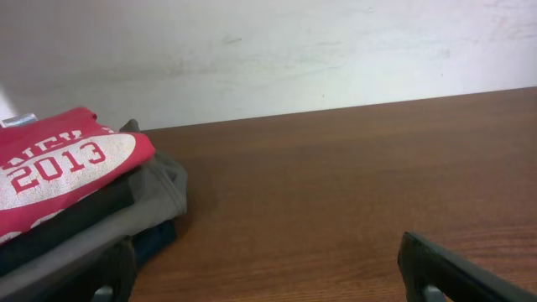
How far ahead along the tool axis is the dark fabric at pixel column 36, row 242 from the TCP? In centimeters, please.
11.3 centimeters or so.
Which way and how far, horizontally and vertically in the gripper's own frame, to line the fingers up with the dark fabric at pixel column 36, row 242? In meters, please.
It's 0.213 meters left and 0.110 meters down.
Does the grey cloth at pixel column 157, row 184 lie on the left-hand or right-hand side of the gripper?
left
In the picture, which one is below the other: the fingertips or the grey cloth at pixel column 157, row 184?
The fingertips appear below the grey cloth at pixel column 157, row 184 in the picture.
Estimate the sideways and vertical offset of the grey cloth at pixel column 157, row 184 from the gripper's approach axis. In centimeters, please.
Shift 13.5 centimeters left and 10.7 centimeters down.
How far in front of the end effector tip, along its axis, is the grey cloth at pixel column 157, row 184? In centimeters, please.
Roughly 20.5 centimeters ahead of the tips.
